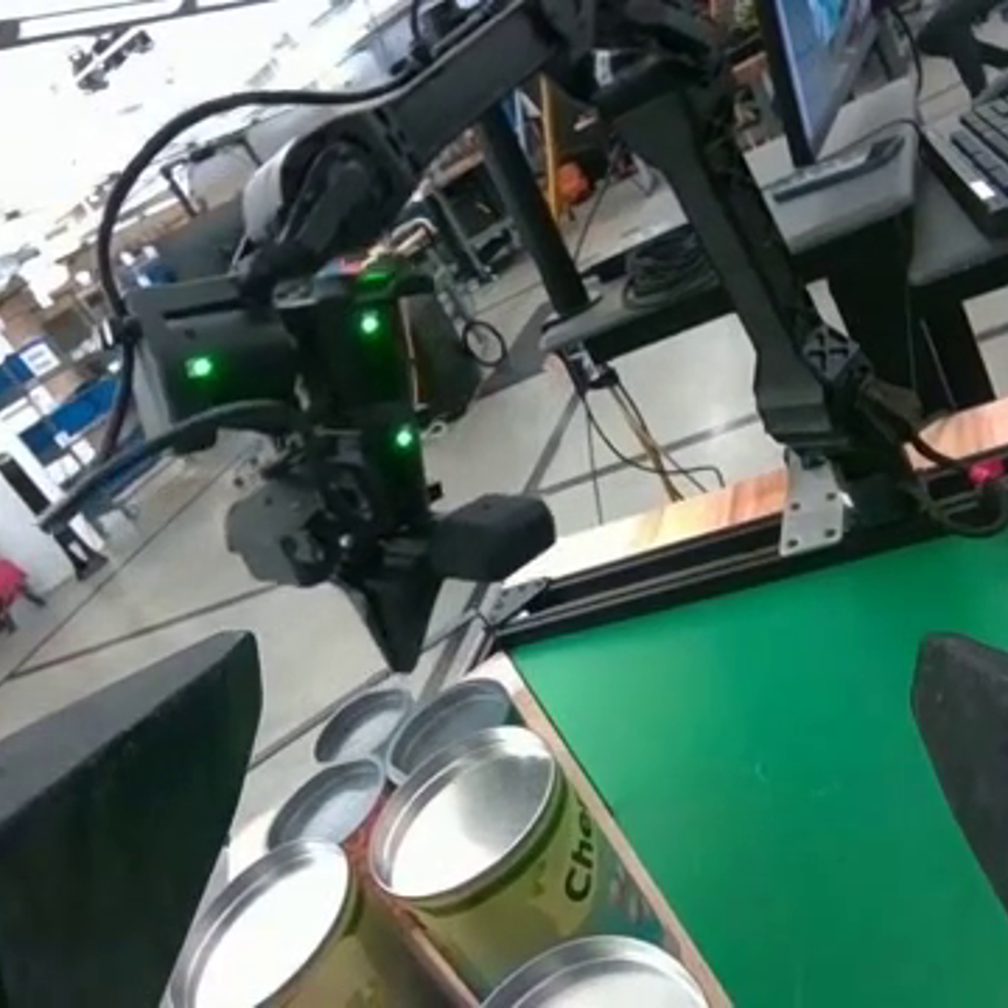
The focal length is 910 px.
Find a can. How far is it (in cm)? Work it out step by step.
Location: (497, 863)
Endpoints: (425, 928), (591, 820)
Size in pixels = √((591 - 425)² + (928 - 820)²) = 198 px
Real size ≈ 5.9 cm
Depth = focal length × real size / size in pixels = 910 × 5.9 / 198 = 27.1 cm
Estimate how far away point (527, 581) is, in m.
0.943
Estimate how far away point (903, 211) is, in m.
0.948
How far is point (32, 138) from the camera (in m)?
5.127
